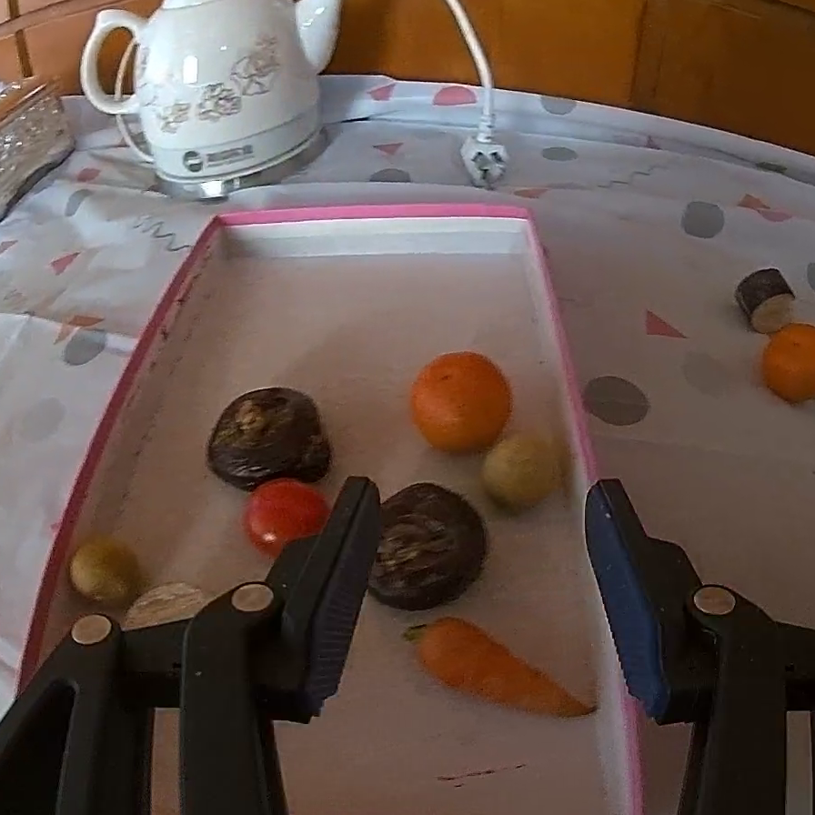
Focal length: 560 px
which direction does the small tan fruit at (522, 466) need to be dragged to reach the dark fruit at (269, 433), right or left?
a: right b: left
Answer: b
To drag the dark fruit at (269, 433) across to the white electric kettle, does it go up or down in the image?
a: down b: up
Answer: b
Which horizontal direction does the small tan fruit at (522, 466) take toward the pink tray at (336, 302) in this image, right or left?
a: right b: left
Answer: b
